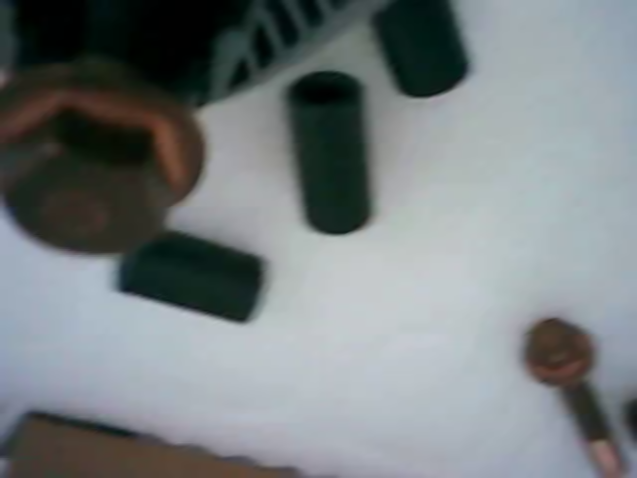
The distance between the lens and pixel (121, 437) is 20.3 cm.
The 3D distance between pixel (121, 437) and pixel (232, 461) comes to 5.2 cm.
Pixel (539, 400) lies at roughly 20.8 cm from the camera.
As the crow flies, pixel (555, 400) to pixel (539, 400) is 0.7 cm.
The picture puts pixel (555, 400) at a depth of 20.7 cm.
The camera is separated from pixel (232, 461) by 19.6 cm.
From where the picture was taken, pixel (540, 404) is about 20.6 cm away.
